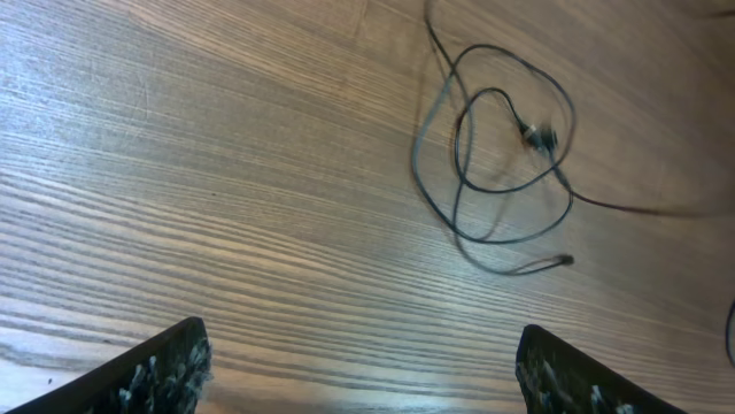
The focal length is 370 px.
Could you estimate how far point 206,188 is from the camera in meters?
0.284

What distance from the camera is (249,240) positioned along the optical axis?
11.75 inches

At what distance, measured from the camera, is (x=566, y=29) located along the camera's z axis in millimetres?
433

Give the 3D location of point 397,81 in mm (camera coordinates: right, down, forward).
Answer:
(28, -118, 347)

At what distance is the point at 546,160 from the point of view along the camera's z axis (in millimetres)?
426

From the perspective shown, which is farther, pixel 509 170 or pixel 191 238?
pixel 509 170

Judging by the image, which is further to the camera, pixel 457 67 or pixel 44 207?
pixel 457 67

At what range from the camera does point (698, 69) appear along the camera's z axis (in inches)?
21.42

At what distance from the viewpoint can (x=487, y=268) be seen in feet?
1.299

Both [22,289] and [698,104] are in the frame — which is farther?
[698,104]

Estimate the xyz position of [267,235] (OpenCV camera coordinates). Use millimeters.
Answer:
(-83, 22, 304)

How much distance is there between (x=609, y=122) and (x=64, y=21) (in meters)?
0.554

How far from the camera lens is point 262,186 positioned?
30.1cm

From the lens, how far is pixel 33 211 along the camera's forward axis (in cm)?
24.3

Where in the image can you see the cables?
(494,161)

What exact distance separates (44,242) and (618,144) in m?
0.595

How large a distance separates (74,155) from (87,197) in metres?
0.029

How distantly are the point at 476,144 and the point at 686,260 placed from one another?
1.374 feet
